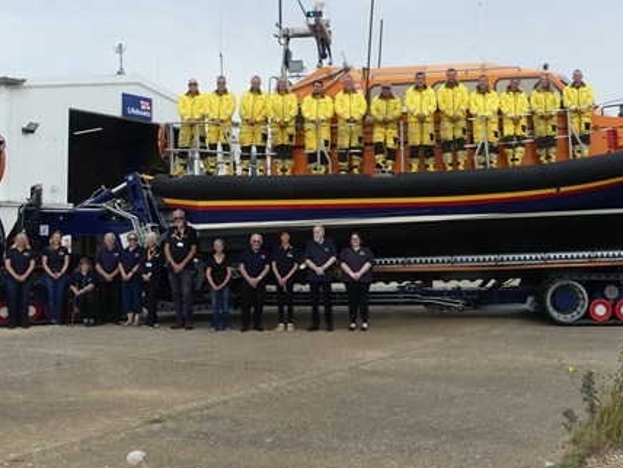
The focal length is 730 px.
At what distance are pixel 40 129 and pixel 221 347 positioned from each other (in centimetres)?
876

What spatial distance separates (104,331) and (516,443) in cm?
700

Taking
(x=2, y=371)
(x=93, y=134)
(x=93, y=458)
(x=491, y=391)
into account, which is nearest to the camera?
(x=93, y=458)

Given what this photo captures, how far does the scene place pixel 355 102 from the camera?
9356mm

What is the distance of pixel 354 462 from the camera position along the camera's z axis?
395 cm

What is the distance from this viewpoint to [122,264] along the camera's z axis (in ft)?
35.1

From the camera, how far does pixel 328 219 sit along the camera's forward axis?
9.66m

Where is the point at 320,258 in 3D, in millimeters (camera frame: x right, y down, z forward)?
(127, 308, 9375)

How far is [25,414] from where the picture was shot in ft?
17.0

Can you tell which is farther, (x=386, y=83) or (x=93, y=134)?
(x=93, y=134)

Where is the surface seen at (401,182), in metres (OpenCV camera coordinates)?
(1.15, -0.66, 9.35)

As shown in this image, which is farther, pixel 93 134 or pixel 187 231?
pixel 93 134

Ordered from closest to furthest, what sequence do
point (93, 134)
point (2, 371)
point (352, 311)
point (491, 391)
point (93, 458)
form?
point (93, 458)
point (491, 391)
point (2, 371)
point (352, 311)
point (93, 134)

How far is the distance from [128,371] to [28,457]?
2.58 meters

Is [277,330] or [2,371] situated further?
[277,330]

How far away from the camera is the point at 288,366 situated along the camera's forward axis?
22.4 feet

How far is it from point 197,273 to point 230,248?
72cm

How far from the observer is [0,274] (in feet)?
35.4

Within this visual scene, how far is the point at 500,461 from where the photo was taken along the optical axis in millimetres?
3886

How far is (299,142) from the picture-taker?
9997mm

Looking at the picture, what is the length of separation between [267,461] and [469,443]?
1.15m

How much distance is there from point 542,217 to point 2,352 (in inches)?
254

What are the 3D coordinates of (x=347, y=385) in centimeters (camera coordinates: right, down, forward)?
(29, 119, 589)
